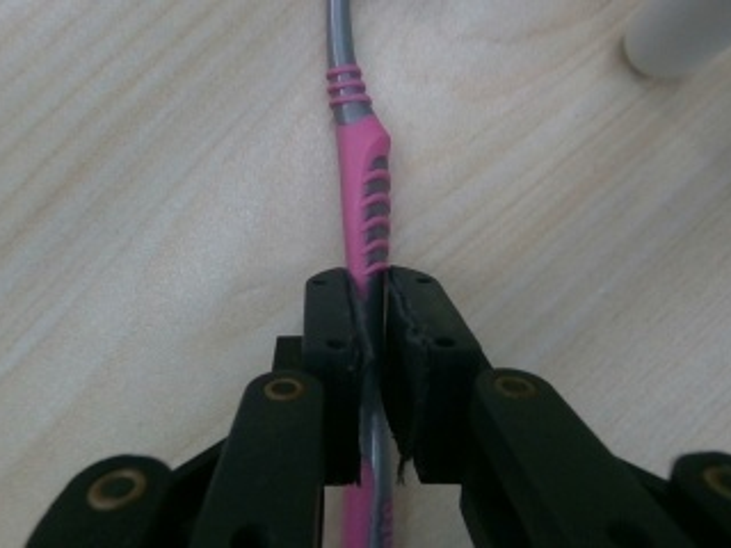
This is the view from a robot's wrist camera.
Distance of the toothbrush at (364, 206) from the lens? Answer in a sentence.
From the viewpoint of this photo, the toothbrush at (364, 206) is 10.7 centimetres away.
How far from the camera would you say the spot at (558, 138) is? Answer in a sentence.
The photo places the spot at (558, 138) at a depth of 11.8 centimetres.
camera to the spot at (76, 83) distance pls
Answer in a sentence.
From the viewpoint of this photo, the spot at (76, 83) is 11.5 centimetres away.
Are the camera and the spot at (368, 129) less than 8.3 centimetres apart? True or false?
false
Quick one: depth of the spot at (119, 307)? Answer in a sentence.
From where the picture was taken, the spot at (119, 307) is about 11.3 centimetres away.
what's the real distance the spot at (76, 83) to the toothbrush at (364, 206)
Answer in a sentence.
As the crow flies, the spot at (76, 83) to the toothbrush at (364, 206) is 7.7 centimetres.
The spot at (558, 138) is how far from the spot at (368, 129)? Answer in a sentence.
The Euclidean distance from the spot at (368, 129) to the spot at (558, 138) measures 4.4 centimetres.
